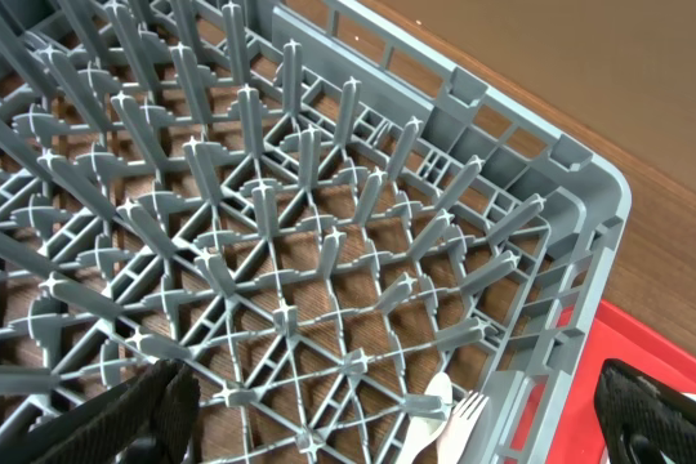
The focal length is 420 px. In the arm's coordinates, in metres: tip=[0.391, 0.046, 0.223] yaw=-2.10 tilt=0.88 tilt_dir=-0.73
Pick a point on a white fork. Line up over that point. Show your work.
White fork: at (459, 415)
Spot straight below the gripper: (322, 400)
Error right in the image ≈ 0.097 m
Error up in the image ≈ -0.009 m
Image right, in the arm's axes = (cos(yaw), sin(yaw)) = (cos(-2.10), sin(-2.10)) = (-0.505, -0.863)
Image up, in the arm's axes = (-sin(yaw), cos(yaw)) = (0.863, -0.505)
Move = error right * image right + error up * image up = 0.097 * (-0.505, -0.863) + (-0.009) * (0.863, -0.505) = (-0.057, -0.079) m
Goal = tip + move = (0.391, 0.046) + (-0.057, -0.079) = (0.334, -0.033) m
Distance to move = sqrt((-0.057)^2 + (-0.079)^2) = 0.097 m
Lined up before moving (within 0.02 m)? 0.097 >= 0.02, so no
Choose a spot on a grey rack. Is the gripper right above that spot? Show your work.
Grey rack: at (551, 219)
Spot straight below the gripper: (322, 400)
Error right in the image ≈ 0.189 m
Error up in the image ≈ 0.151 m
Image right, in the arm's axes = (cos(yaw), sin(yaw)) = (cos(-2.10), sin(-2.10)) = (-0.505, -0.863)
Image up, in the arm's axes = (-sin(yaw), cos(yaw)) = (0.863, -0.505)
Move = error right * image right + error up * image up = 0.189 * (-0.505, -0.863) + 0.151 * (0.863, -0.505) = (0.035, -0.239) m
Goal = tip + move = (0.391, 0.046) + (0.035, -0.239) = (0.426, -0.193) m
Distance to move = sqrt(0.035^2 + (-0.239)^2) = 0.242 m
Lined up (within 0.02 m)? 0.242 >= 0.02, so no
